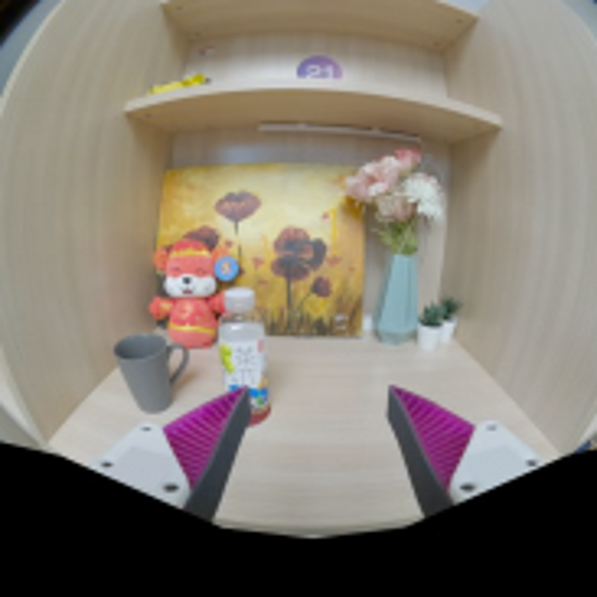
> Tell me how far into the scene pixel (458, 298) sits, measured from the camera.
~0.620m
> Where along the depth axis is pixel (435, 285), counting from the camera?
~0.728m
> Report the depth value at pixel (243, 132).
~0.622m
